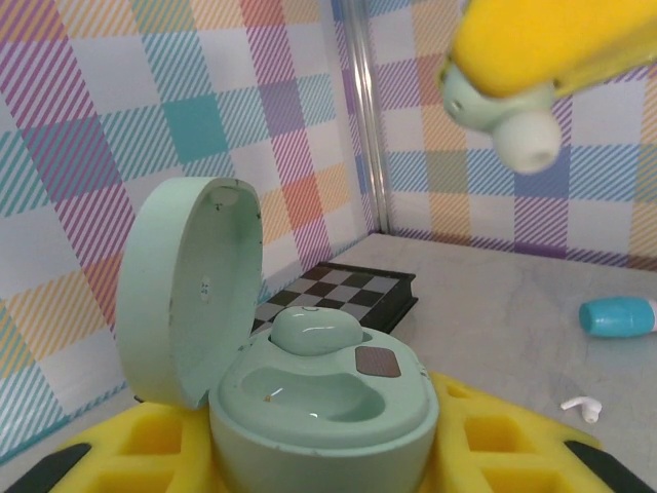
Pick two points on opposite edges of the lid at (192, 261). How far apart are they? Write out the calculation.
True size ≈ 3.7 cm
Edges: (166, 403), (208, 179)
Size in the image = √((208 - 166)² + (403 - 179)²) = 228 px
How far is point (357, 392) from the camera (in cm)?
7.0
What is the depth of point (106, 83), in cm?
51.2
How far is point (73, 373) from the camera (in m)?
0.524
